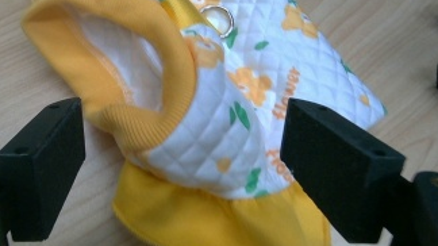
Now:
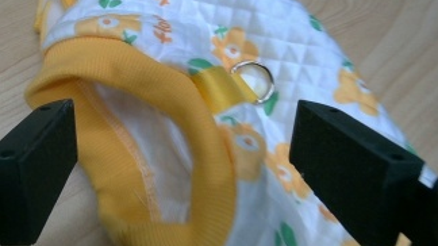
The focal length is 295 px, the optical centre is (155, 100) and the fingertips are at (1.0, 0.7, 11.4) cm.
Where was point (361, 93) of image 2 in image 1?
[303, 23]
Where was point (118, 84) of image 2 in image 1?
[99, 10]
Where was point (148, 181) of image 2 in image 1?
[128, 97]
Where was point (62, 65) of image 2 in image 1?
out of view
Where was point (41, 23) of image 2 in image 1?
out of view
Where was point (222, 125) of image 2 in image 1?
[186, 36]
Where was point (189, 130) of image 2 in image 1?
[159, 40]
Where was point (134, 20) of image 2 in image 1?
out of view
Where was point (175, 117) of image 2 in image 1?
[148, 34]
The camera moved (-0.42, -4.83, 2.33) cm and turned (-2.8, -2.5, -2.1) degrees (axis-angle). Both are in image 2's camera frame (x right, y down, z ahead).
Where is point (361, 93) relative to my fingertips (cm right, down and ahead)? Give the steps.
In image 1: (303, 23)
Lens distortion: small
Corrected for the turn = (303, 23) rotated by (2.8, 2.5, 2.1) degrees = (325, 11)
Parallax in y = 11 − 93 = -82 px
Pixels from centre = 11 − 100 = -89 px
Depth = (focal length × move down − pixels from centre × move ahead) ÷ parallax = (295 × (-4.83) − (-89) × 2.33) ÷ (-82) = (-1424.85 − (-207.37)) ÷ (-82) = -1217.48 ÷ (-82) = 14.8 cm
Right of the camera ≈ 10.5 cm
Down from the camera ≈ -0.3 cm
From the fingertips = (right, down, depth) − fingertips = (10.5, -0.3, 14.8) − (1.0, 0.7, 11.4) = (9.5, -1.0, 3.4) cm
Would closing now pinch that exact spot? no
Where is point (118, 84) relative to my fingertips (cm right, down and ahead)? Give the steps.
In image 1: (99, 10)
Lens distortion: small
Corrected for the turn = (99, 10) rotated by (2.8, 2.5, 2.1) degrees = (115, -7)
Parallax in y = -7 − 84 = -91 px
Pixels from centre = -7 − 100 = -107 px
Depth = (focal length × move down − pixels from centre × move ahead) ÷ parallax = (295 × (-4.83) − (-107) × 2.33) ÷ (-91) = (-1424.85 − (-249.31)) ÷ (-91) = -1175.54 ÷ (-91) = 12.9 cm
Right of the camera = (x − centre x) × depth ÷ focal length = (118 − 155) × 12.9 ÷ 295 = -1.6 cm
Down from the camera = (y − centre y) × depth ÷ focal length = (84 − 100) × 12.9 ÷ 295 = -0.7 cm
From the fingertips = (right, down, depth) − fingertips = (-1.6, -0.7, 12.9) − (1.0, 0.7, 11.4) = (-2.6, -1.4, 1.5) cm
Would closing now pinch that exact spot? no
